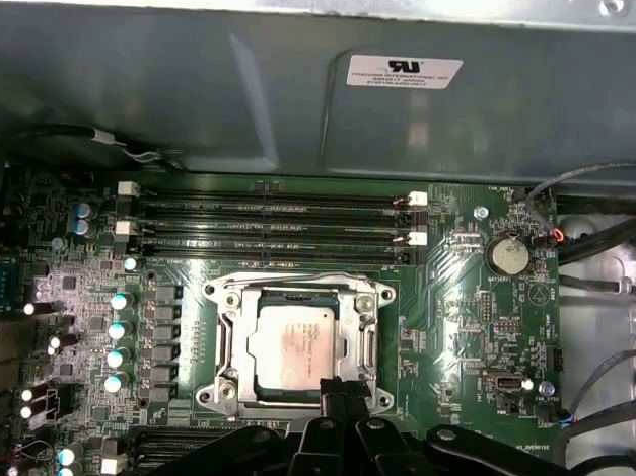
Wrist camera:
Point to a coin battery. Answer: 507,257
